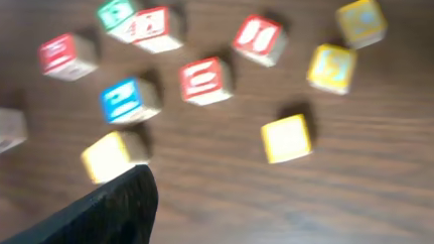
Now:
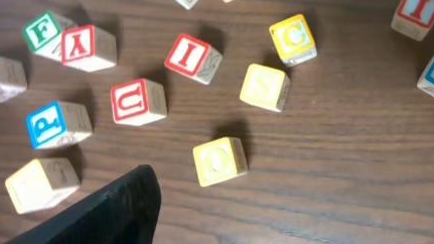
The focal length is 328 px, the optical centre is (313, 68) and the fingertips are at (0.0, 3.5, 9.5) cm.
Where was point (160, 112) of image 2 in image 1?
[228, 92]
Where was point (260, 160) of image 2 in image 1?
[325, 141]
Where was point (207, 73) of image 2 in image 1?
[274, 54]
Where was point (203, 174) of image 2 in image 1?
[272, 152]
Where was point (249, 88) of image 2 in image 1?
[317, 69]
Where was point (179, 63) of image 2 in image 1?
[248, 44]
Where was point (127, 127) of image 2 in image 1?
[193, 106]
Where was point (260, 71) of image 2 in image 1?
[329, 52]
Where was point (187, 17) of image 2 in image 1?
[251, 2]
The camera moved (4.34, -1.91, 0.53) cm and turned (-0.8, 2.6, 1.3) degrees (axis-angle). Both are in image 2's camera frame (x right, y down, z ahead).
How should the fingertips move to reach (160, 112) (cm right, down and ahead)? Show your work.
Match in image 1: (228, 92)
Lens distortion: small
With the camera's turn undone = (228, 92) rotated by (0.8, -2.6, -1.3) degrees = (213, 90)
Parallax in x = 213 - 160 = 53 px
Pixels from centre = 213 - 313 = -100 px
Depth = (focal length × move right - pixels from centre × move ahead) / parallax = (328 × 4.34 - (-100) × 0.53) / 53 = (1423.52 - (-53)) / 53 = 1476.52 / 53 = 27.9 cm
Right of the camera = (x - centre x) × depth / focal length = (160 - 313) × 27.9 / 328 = -13.0 cm
Down from the camera = (y - centre y) × depth / focal length = (112 - 68) × 27.9 / 328 = 3.7 cm
Offset = (right, down, depth) - fingertips = (-13.0, 3.7, 27.9) - (0.0, 3.5, 9.5) = (-13.0, 0.2, 18.4) cm
Between the fingers? no
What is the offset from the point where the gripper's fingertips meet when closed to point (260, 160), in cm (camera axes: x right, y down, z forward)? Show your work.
Match in image 1: (325, 141)
Lens distortion: small
With the camera's turn undone = (325, 141) rotated by (0.8, -2.6, -1.3) degrees = (312, 136)
Parallax in x = 312 - 260 = 52 px
Pixels from centre = 312 - 313 = -1 px
Depth = (focal length × move right - pixels from centre × move ahead) / parallax = (328 × 4.34 - (-1) × 0.53) / 52 = (1423.52 - (-0.53)) / 52 = 1424.05 / 52 = 27.4 cm
Right of the camera = (x - centre x) × depth / focal length = (260 - 313) × 27.4 / 328 = -4.4 cm
Down from the camera = (y - centre y) × depth / focal length = (160 - 68) × 27.4 / 328 = 7.7 cm
Offset = (right, down, depth) - fingertips = (-4.4, 7.7, 27.4) - (0.0, 3.5, 9.5) = (-4.4, 4.2, 17.9) cm
Between the fingers? no
